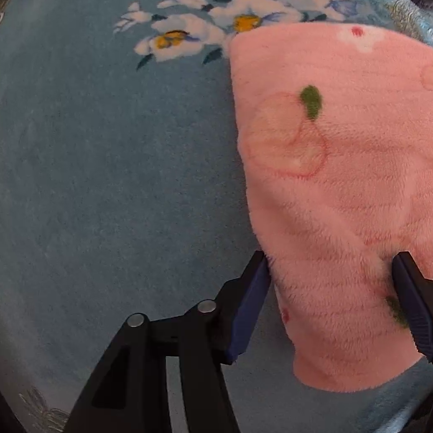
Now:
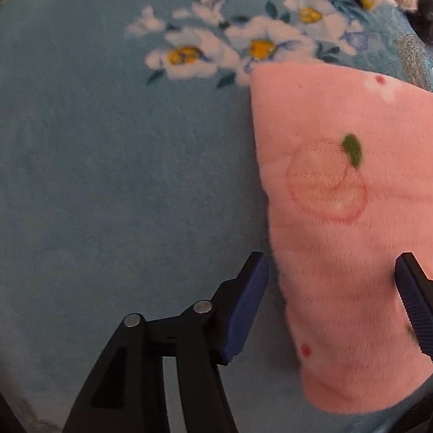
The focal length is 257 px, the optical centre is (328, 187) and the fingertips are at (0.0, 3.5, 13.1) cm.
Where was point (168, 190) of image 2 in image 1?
[161, 162]
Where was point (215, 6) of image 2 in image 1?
out of view
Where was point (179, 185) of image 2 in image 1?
[171, 156]
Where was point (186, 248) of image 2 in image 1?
[180, 217]
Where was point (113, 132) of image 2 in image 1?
[110, 116]
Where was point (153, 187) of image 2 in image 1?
[146, 161]
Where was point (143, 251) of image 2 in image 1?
[138, 224]
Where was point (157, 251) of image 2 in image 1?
[152, 223]
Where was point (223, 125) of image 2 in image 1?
[212, 96]
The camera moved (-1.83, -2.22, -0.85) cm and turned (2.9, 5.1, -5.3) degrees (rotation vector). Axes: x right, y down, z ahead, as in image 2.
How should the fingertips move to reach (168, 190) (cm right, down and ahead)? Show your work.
Same point in image 1: (161, 162)
Lens distortion: too large to triangulate
Depth ≈ 14.4 cm
Right of the camera ≈ -10.4 cm
Down from the camera ≈ 0.2 cm
Offset = (right, down, depth) - fingertips = (-10.4, 0.2, 14.4) - (0.0, 3.5, 13.1) = (-10.4, -3.3, 1.3) cm
Between the fingers? no
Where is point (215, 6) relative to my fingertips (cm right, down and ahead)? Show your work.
Same point in image 1: out of view, so can't triangulate
Depth ≈ 17.2 cm
Right of the camera ≈ -10.2 cm
Down from the camera ≈ -16.3 cm
Offset = (right, down, depth) - fingertips = (-10.2, -16.3, 17.2) - (0.0, 3.5, 13.1) = (-10.2, -19.8, 4.1) cm
Between the fingers? no
